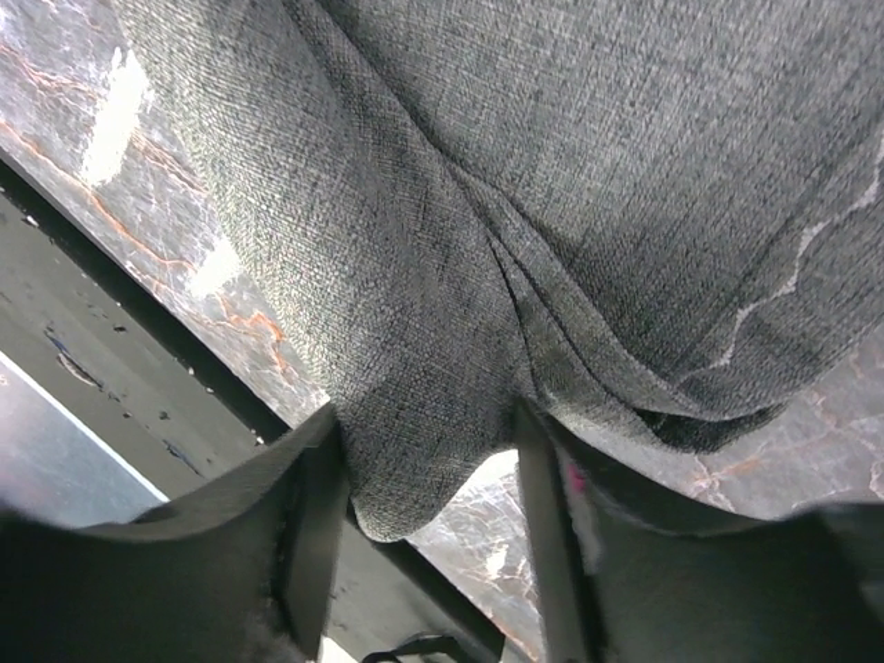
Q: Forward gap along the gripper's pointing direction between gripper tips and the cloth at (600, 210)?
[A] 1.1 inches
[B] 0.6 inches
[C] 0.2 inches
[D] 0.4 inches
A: [A] 1.1 inches
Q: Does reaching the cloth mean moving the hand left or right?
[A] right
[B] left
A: [A] right
